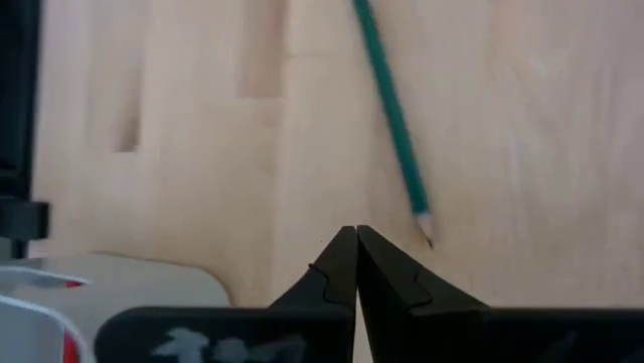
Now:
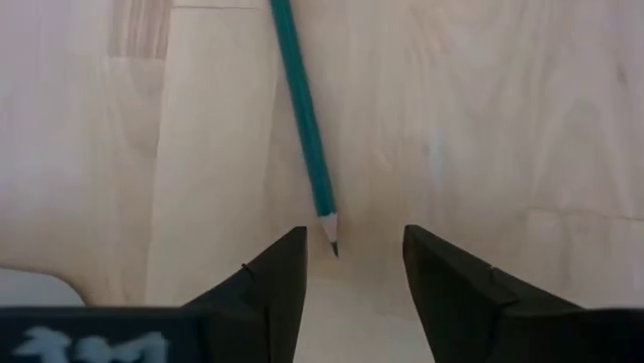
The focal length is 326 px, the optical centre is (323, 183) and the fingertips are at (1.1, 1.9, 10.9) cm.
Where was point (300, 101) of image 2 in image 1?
[394, 121]
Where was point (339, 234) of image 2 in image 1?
[434, 230]
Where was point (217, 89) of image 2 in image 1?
[326, 119]
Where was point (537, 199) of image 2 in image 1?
[612, 192]
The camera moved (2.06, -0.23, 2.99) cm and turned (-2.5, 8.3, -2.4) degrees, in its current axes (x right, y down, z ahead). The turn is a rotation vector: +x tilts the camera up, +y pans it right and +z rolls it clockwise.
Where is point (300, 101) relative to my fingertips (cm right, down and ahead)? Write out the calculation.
Same point in image 1: (394, 121)
Lens distortion: small
Without the rotation = (394, 121) rotated by (2.5, -8.3, 2.4) degrees = (349, 110)
Parallax in x = 349 - 300 = 49 px
Pixels from centre = 349 - 323 = 26 px
Depth = (focal length · move right - pixels from centre · move ahead) / parallax = (326 · 2.06 - 26 · 2.99) / 49 = (671.56 - 77.74) / 49 = 593.82 / 49 = 12.1 cm
Right of the camera = (x - centre x) · depth / focal length = (300 - 323) · 12.1 / 326 = -0.9 cm
Down from the camera = (y - centre y) · depth / focal length = (101 - 183) · 12.1 / 326 = -3.0 cm
From the fingertips = (right, down, depth) - fingertips = (-0.9, -3.0, 12.1) - (1.1, 1.9, 10.9) = (-2.0, -4.9, 1.2) cm
If I closed now, would that point be between the fingertips? no
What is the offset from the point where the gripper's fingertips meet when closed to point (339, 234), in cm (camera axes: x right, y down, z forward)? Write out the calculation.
Same point in image 1: (434, 230)
Lens distortion: small
Without the rotation = (434, 230) rotated by (2.5, -8.3, 2.4) degrees = (381, 218)
Parallax in x = 381 - 339 = 42 px
Pixels from centre = 381 - 323 = 58 px
Depth = (focal length · move right - pixels from centre · move ahead) / parallax = (326 · 2.06 - 58 · 2.99) / 42 = (671.56 - 173.42) / 42 = 498.14 / 42 = 11.9 cm
Right of the camera = (x - centre x) · depth / focal length = (339 - 323) · 11.9 / 326 = 0.6 cm
Down from the camera = (y - centre y) · depth / focal length = (234 - 183) · 11.9 / 326 = 1.9 cm
From the fingertips = (right, down, depth) - fingertips = (0.6, 1.9, 11.9) - (1.1, 1.9, 10.9) = (-0.5, 0.0, 1.0) cm
If I closed now, would that point be between the fingertips? maybe
